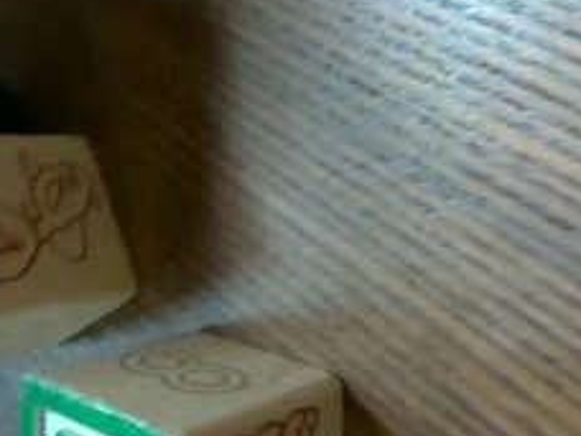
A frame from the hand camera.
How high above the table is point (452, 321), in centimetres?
0.0 centimeters
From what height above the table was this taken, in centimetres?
8.9 centimeters
